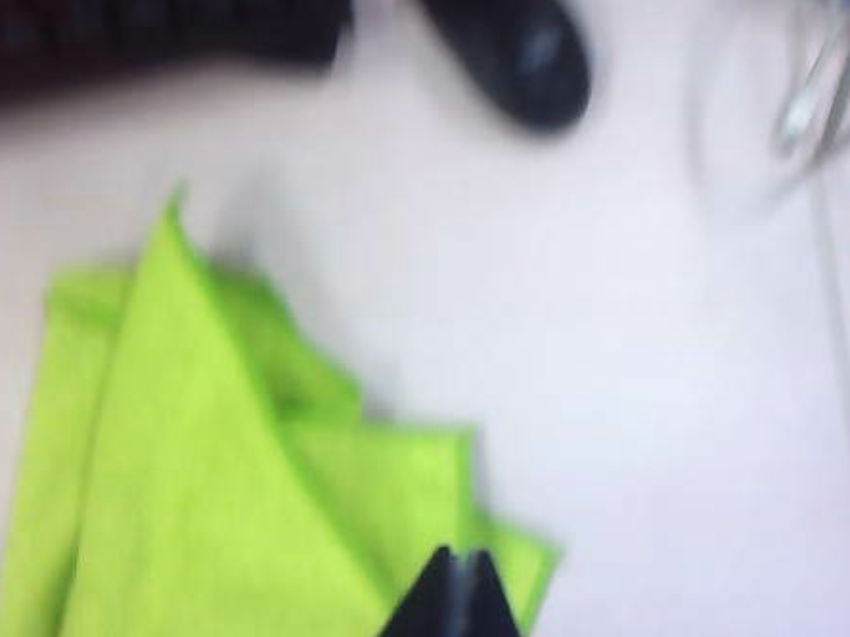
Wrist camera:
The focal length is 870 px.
Which half, top or bottom, does the lime-green rag @ (x=213, y=511) occupy after the frame is given a three-quarter turn clockwise?
Answer: bottom
Suppose a straight sweep across the picture passes the lime-green rag @ (x=213, y=511) and then the mouse @ (x=515, y=39). Does it end on the left or right side?
Answer: right
A scan reads the image's pixels row by row starting from the bottom. Which does it reach first, the lime-green rag @ (x=213, y=511) or the mouse @ (x=515, y=39)?
Answer: the lime-green rag
